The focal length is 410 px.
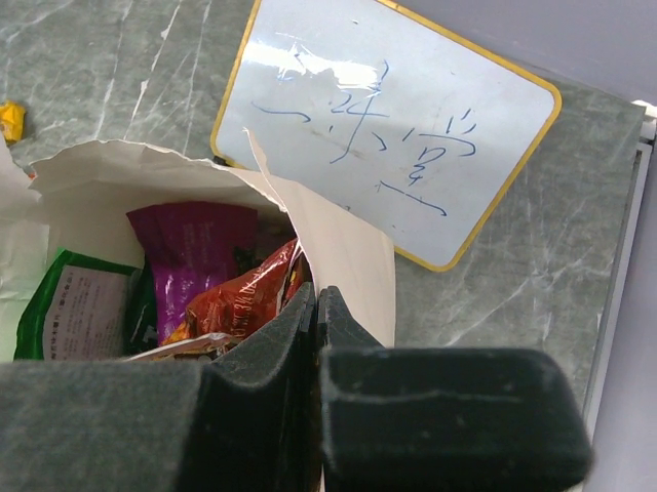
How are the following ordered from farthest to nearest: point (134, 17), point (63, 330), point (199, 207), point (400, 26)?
point (134, 17), point (400, 26), point (199, 207), point (63, 330)

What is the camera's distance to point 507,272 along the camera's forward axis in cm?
46.6

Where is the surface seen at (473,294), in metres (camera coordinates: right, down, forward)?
(0.158, 0.059, 0.462)

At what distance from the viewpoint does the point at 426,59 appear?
37.0cm

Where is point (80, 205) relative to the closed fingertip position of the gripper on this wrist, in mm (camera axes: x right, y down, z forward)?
(-155, -40, 97)

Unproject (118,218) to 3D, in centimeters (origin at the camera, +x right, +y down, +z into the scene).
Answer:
(-15.0, -1.7, 27.6)

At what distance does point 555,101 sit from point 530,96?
0.076 ft

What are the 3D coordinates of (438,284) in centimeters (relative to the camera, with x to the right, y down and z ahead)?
(11.8, 4.7, 46.3)

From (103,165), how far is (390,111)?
25.9 cm

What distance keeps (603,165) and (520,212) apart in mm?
121

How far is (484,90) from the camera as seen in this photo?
14.51 inches

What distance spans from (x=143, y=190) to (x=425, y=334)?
1.070 ft

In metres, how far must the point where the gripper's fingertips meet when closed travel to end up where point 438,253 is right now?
0.309

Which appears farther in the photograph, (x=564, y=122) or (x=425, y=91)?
(x=564, y=122)

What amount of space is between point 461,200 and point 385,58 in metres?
0.156

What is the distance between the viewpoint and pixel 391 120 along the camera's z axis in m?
0.395

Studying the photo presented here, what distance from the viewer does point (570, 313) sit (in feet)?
1.511

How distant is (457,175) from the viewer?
1.319 feet

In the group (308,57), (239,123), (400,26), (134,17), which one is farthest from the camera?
(134,17)

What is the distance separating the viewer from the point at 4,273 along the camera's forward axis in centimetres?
21.9

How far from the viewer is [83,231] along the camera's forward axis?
10.06 inches

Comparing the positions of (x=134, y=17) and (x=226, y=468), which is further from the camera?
(x=134, y=17)

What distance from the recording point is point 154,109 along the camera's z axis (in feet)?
1.600

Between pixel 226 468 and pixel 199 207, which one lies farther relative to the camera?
pixel 199 207

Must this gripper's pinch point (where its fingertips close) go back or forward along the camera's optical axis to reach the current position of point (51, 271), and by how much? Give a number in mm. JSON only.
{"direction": "forward", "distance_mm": 84}

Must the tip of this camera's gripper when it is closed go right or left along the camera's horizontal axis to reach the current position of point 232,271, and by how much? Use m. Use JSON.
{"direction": "left", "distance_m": 0.076}

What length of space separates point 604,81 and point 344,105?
345 millimetres
